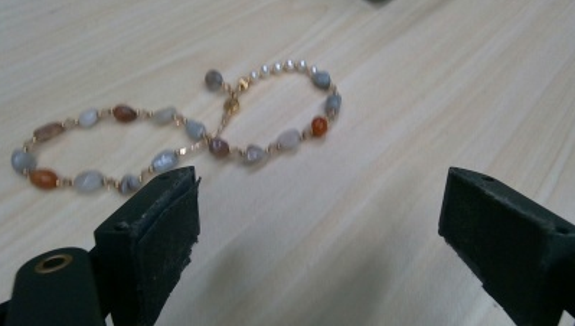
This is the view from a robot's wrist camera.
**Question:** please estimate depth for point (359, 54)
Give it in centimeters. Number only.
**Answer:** 17.7

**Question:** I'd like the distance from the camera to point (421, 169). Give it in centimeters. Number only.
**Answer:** 13.9

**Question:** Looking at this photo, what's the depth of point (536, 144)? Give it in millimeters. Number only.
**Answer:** 147

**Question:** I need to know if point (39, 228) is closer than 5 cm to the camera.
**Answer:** no

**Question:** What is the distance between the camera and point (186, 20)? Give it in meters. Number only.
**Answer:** 0.189

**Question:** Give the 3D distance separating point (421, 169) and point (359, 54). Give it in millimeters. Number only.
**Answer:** 77

